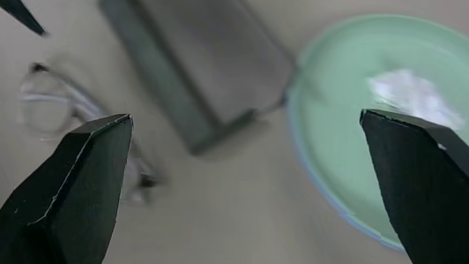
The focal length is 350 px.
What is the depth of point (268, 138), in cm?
25.7
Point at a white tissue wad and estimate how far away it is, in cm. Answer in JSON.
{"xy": [412, 95], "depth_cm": 28.0}
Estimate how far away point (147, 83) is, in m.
0.27
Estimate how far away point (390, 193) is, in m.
0.09
